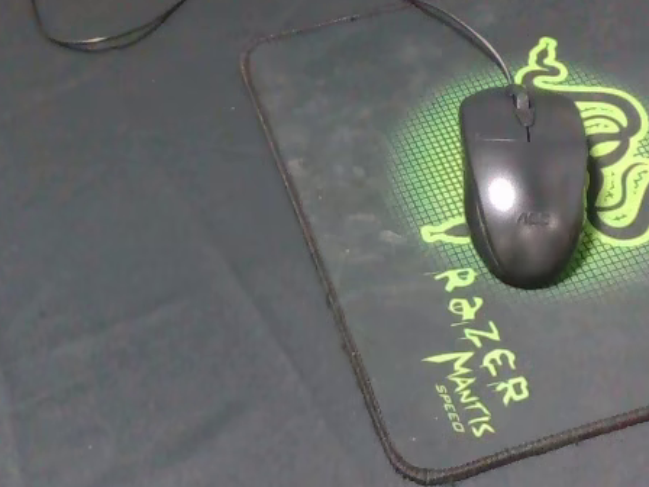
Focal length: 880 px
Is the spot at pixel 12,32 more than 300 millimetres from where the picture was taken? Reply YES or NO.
YES
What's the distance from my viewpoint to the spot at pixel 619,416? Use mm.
368 millimetres
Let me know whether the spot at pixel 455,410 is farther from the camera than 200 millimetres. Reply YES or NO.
YES
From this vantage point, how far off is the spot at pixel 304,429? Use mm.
371 millimetres
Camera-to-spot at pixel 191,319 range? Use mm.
404 millimetres
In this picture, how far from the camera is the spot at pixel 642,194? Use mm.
431 millimetres
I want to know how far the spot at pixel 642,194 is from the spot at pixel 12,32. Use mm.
360 millimetres
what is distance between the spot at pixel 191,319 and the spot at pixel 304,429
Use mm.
76 millimetres
